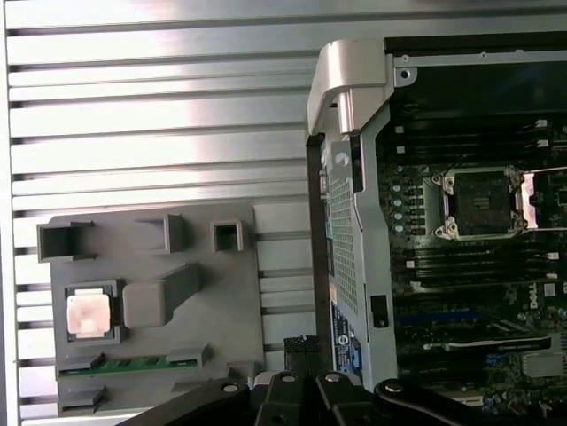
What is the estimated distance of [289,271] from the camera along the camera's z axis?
0.381 metres

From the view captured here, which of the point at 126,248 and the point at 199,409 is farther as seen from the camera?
the point at 126,248

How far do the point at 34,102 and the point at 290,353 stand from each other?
1.331 feet

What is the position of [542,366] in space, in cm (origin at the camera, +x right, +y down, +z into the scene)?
(26.9, 15.5, 35.9)

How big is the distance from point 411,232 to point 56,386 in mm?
410

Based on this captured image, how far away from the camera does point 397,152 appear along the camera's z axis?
1.148ft

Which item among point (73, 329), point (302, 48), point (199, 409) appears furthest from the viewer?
point (302, 48)

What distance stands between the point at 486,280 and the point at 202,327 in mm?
302

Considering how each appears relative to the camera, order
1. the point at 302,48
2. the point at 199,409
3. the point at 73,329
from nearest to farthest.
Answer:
the point at 199,409
the point at 73,329
the point at 302,48

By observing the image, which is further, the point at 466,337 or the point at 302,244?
the point at 302,244

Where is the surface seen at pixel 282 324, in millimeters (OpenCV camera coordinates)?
(0, 116, 378)

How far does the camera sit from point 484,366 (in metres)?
0.360

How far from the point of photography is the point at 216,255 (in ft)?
1.230

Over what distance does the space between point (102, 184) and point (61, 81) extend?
4.85 inches

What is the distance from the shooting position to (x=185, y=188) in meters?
0.381

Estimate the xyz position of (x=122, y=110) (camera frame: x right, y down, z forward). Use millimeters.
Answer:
(-174, -116, 383)

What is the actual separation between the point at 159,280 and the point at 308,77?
269 mm

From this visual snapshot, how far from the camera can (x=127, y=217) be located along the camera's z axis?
37.3cm

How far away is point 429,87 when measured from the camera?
10.40 inches

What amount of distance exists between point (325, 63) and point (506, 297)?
31.0 cm

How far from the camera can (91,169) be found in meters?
0.381

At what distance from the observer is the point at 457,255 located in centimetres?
36.3

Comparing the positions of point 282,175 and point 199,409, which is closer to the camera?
point 199,409
